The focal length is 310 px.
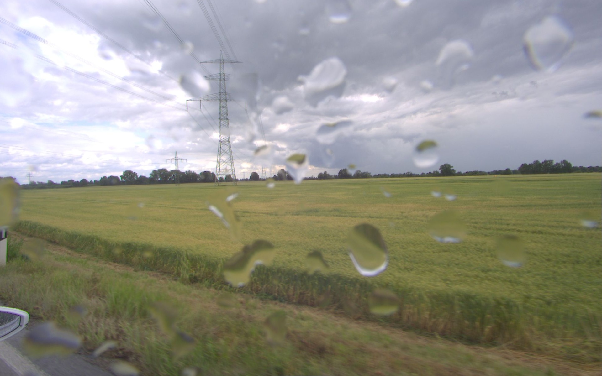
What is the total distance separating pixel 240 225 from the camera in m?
16.0

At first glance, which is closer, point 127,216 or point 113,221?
point 113,221

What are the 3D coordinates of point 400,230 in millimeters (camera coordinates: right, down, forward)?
(4299, 1522, 13317)

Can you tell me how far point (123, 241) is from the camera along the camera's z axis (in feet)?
36.1

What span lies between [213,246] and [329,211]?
47.7ft

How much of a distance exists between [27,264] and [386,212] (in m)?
19.5

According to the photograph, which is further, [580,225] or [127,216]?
[127,216]

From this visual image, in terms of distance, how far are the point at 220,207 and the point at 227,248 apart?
69.7 ft

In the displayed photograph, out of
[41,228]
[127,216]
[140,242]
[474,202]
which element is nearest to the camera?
[140,242]

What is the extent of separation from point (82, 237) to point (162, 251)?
567 centimetres

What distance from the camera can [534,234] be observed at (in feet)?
41.2

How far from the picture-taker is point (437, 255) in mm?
8959

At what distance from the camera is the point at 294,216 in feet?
67.5

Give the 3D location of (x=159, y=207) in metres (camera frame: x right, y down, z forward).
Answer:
(-14.18, 1.31, 30.65)

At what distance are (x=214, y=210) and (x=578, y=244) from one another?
76.6 feet

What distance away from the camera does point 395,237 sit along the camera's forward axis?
38.3 feet

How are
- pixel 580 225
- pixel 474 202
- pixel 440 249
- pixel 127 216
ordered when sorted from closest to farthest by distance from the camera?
pixel 440 249 < pixel 580 225 < pixel 127 216 < pixel 474 202

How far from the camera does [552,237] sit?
11.2 m

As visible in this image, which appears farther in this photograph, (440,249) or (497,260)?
(440,249)

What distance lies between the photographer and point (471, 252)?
9.31m

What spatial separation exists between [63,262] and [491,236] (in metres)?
13.7

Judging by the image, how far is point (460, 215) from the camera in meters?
18.9

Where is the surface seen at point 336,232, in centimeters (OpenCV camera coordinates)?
(152, 159, 1322)
